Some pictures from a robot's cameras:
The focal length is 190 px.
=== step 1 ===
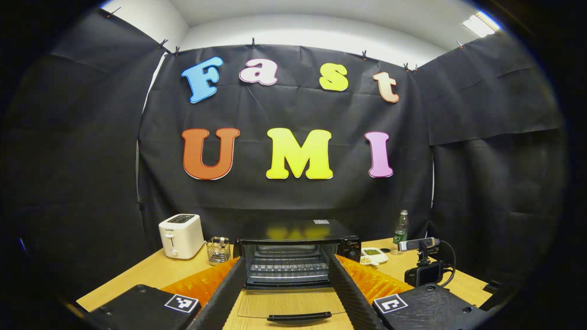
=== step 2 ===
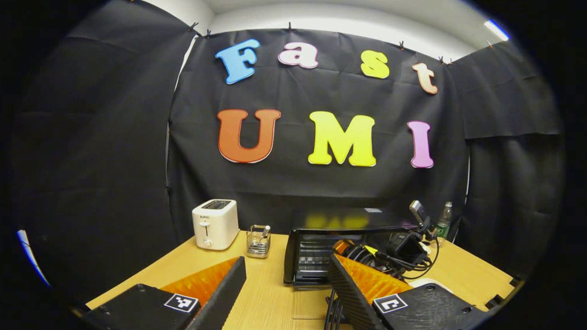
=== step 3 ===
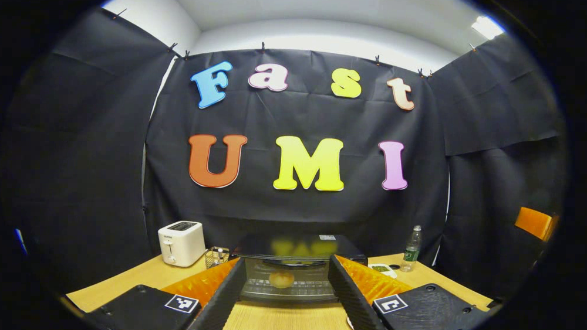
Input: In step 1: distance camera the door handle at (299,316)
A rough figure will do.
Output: About 262mm.
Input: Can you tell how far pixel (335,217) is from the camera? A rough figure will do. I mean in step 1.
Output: Pixel (335,217) sits about 914mm away.
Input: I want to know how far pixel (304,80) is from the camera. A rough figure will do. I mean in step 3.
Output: I'd say 972mm.
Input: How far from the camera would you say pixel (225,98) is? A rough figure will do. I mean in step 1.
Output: Around 905mm.
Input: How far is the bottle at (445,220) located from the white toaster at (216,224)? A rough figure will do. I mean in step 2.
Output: Around 807mm, point to point.
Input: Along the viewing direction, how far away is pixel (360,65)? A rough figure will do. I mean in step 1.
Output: About 1068mm.
